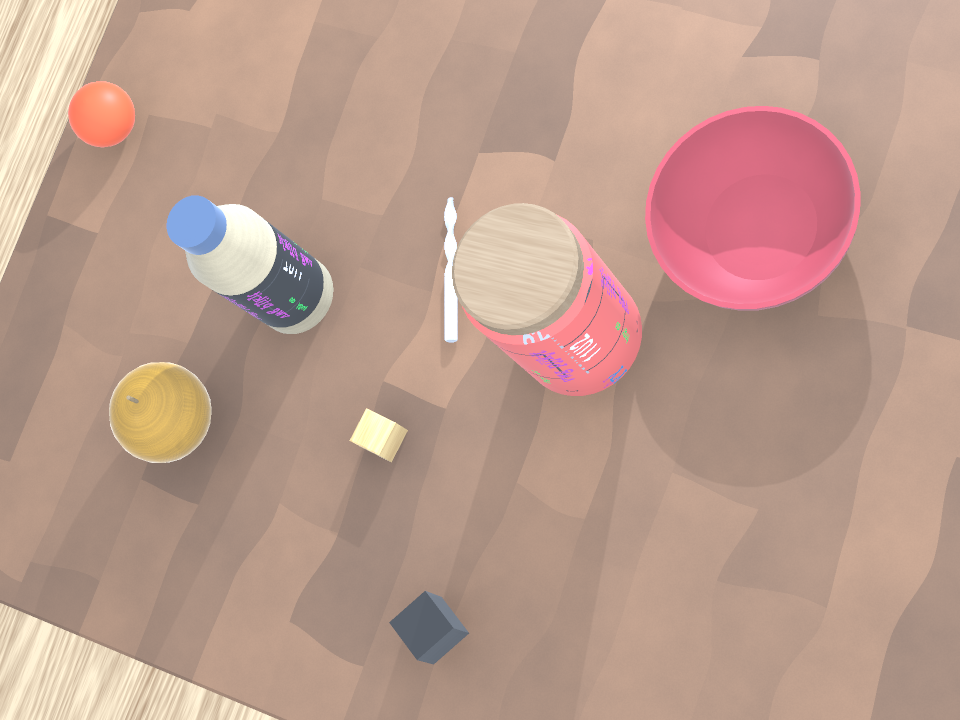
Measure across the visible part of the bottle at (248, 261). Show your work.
Real span ≈ 4.9 cm
Edge pixels: (225, 297), (272, 225)
Span in the image = √((272 − 225)² + (297 − 225)²) = 86 px
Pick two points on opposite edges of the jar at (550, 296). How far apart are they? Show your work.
Real span ≈ 6.8 cm
Edge pixels: (500, 347), (595, 252)
Span in the image = √((595 − 500)² + (347 − 252)²) = 134 px
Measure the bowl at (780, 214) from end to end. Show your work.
Real span ≈ 11.6 cm
Edge pixels: (651, 182), (854, 233)
Span in the image = √((854 − 651)² + (233 − 182)²) = 209 px
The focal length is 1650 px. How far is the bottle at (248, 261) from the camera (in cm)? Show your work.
Distance = focal length × real span ÷ span in the image = 1650 × 4.9 ÷ 86 = 94.0 cm
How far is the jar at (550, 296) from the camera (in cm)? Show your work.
Distance = focal length × real span ÷ span in the image = 1650 × 6.8 ÷ 134 = 83.7 cm
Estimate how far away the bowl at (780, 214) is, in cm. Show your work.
Distance = focal length × real span ÷ span in the image = 1650 × 11.6 ÷ 209 = 91.6 cm
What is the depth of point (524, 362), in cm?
88.0
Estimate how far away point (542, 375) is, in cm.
90.3
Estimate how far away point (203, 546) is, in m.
0.998
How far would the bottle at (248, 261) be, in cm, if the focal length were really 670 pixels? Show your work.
Distance = focal length × real span ÷ span in the image = 670 × 4.9 ÷ 86 = 38.2 cm
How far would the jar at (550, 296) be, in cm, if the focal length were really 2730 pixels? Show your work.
Distance = focal length × real span ÷ span in the image = 2730 × 6.8 ÷ 134 = 138.5 cm
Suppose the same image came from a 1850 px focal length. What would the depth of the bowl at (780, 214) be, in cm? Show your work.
Distance = focal length × real span ÷ span in the image = 1850 × 11.6 ÷ 209 = 102.7 cm
